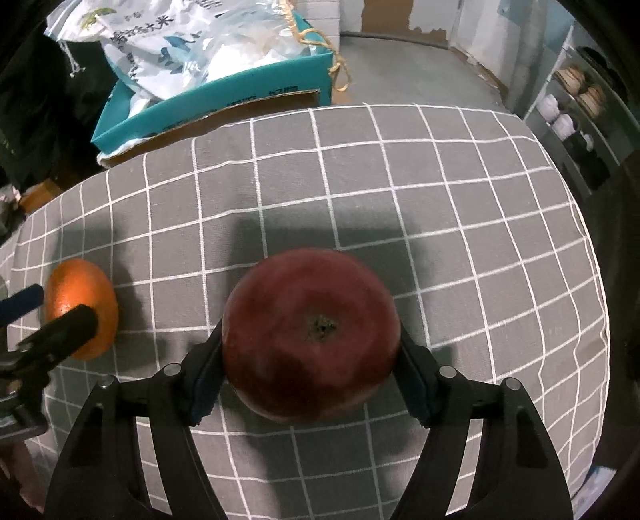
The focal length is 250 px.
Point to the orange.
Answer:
(81, 284)

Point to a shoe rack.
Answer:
(576, 116)

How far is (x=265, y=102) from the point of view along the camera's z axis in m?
0.272

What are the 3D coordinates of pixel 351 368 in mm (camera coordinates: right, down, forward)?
(13, 33, 68)

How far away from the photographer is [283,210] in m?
0.143

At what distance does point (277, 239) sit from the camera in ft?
0.462

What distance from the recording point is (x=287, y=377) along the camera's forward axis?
6.6cm

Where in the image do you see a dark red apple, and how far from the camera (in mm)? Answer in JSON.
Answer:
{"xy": [311, 340], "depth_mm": 68}

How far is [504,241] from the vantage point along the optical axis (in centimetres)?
12.7

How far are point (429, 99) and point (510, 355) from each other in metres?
0.960

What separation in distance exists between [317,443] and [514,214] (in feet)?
0.641

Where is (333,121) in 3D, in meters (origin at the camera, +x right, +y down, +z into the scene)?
(0.016, -0.091, 0.146)

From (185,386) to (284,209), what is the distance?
0.355 feet

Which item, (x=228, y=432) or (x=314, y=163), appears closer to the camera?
(x=228, y=432)

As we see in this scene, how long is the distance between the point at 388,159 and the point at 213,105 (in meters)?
0.241

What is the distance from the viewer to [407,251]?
0.136 meters

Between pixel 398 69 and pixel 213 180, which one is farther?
pixel 398 69

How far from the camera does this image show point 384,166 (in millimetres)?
144

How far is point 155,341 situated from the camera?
129 millimetres

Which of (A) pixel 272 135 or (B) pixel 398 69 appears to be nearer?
(A) pixel 272 135
